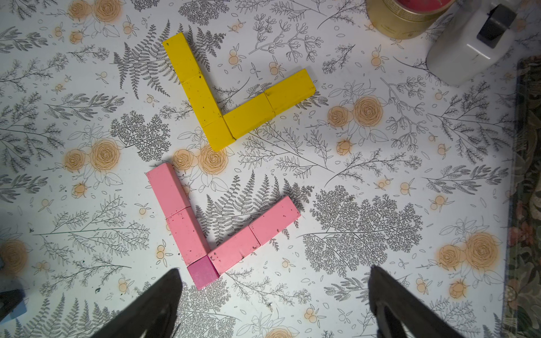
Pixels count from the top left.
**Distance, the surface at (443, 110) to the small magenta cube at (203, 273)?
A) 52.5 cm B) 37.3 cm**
B

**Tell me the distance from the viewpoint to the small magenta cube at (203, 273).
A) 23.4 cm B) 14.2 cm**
A

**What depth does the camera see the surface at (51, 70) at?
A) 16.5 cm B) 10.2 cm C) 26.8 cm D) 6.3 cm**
C

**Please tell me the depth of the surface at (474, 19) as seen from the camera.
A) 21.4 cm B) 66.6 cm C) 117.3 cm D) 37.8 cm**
A

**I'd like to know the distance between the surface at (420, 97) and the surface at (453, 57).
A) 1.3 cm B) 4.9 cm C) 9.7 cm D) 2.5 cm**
B

